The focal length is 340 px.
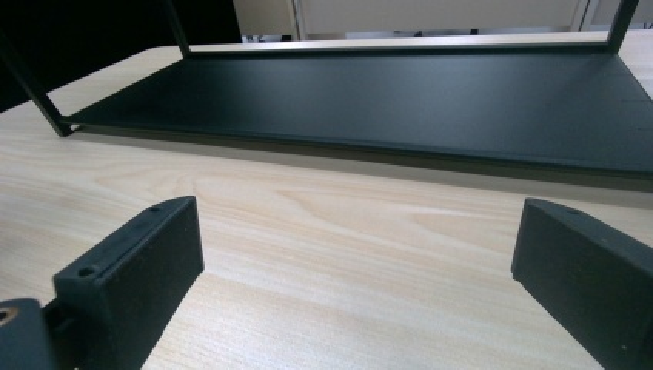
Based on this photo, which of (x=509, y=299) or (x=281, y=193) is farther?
(x=281, y=193)

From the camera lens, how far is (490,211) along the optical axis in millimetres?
185

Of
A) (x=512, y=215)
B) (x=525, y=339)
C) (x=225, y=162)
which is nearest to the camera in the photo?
(x=525, y=339)

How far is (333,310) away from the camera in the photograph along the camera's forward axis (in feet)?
0.486

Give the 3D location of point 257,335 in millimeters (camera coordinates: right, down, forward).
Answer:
(-30, 65, 144)

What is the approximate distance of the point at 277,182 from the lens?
0.750 ft

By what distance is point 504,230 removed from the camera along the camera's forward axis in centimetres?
17.3

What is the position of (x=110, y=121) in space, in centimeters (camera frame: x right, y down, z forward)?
(-20.9, -6.2, 32.2)

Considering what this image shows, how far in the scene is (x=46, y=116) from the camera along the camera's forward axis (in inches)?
11.75

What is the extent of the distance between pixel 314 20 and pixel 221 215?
165.8 centimetres

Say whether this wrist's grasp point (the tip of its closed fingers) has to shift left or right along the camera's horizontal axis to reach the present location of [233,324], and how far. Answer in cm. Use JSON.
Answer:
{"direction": "left", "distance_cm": 5.1}

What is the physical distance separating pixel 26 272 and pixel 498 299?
9.74 inches

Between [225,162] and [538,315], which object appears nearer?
[538,315]

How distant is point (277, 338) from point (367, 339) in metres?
0.038

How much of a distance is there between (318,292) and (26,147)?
327 millimetres

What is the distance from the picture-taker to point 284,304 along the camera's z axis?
153 millimetres

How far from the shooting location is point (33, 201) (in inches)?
9.55

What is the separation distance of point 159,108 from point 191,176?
0.134 metres

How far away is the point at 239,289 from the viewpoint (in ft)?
0.534

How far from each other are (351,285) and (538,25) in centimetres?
155.8

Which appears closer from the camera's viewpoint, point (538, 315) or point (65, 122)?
point (538, 315)

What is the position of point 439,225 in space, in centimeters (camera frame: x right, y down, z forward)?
(6.1, 2.2, 18.0)

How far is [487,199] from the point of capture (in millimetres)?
194

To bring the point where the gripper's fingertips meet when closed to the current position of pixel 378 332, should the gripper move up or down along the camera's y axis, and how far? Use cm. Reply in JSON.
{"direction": "down", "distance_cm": 5.4}

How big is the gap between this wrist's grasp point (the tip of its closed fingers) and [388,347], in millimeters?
63

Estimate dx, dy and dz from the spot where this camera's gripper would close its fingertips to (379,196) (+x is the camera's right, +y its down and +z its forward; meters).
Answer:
(0.024, 0.000, 0.094)

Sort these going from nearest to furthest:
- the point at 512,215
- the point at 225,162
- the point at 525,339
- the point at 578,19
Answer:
the point at 525,339 → the point at 512,215 → the point at 225,162 → the point at 578,19
